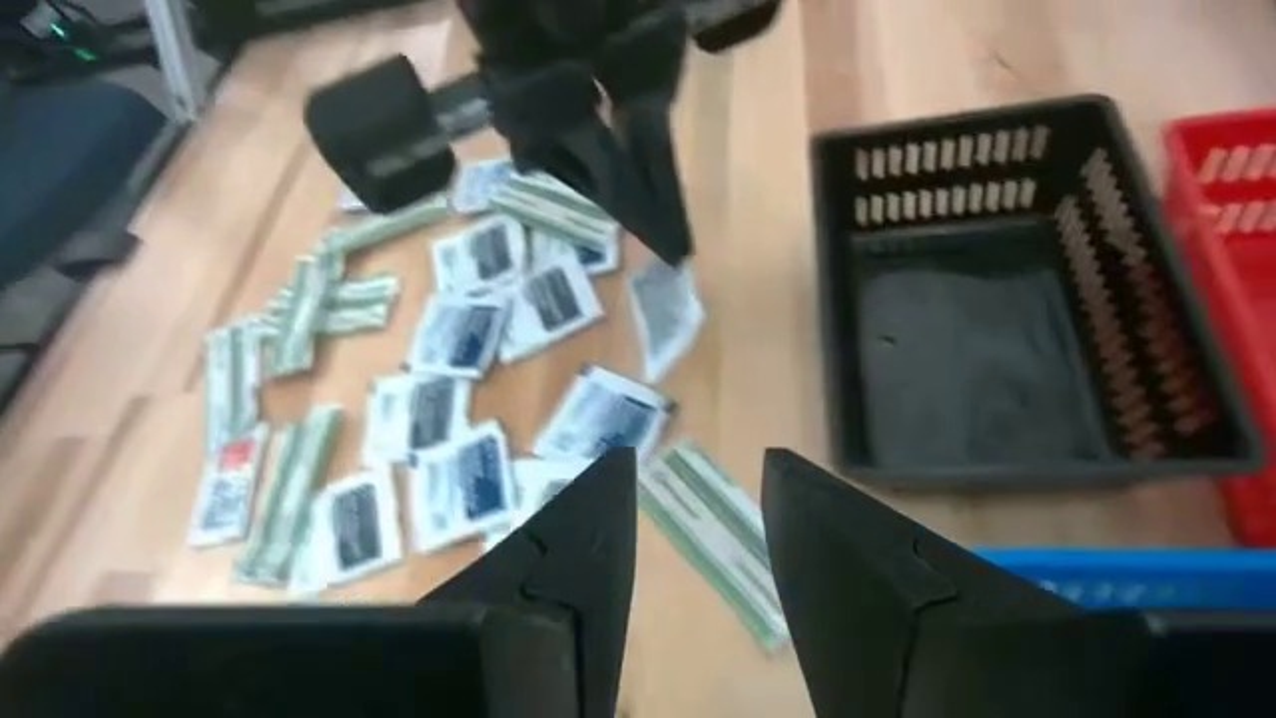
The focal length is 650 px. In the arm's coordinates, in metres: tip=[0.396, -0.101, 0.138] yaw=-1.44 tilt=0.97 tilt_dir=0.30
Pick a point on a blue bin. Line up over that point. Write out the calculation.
Blue bin: at (1221, 579)
Spot straight below the gripper: (766, 639)
Offset right in the image ≈ 0.117 m
Offset up in the image ≈ 0.000 m
Image right, in the arm's axes = (cos(yaw), sin(yaw)) = (cos(-1.44), sin(-1.44)) = (0.130, -0.991)
Image up, in the arm's axes = (-sin(yaw), cos(yaw)) = (0.991, 0.130)
Move = offset right * image right + offset up * image up = 0.117 * (0.130, -0.991) + 0.000 * (0.991, 0.130) = (0.015, -0.116) m
Target = tip + move = (0.396, -0.101) + (0.015, -0.116) = (0.411, -0.217) m
Distance to move = sqrt(0.015^2 + (-0.116)^2) = 0.117 m
Lined up before the move (within 0.02 m)? 0.117 >= 0.02, so no
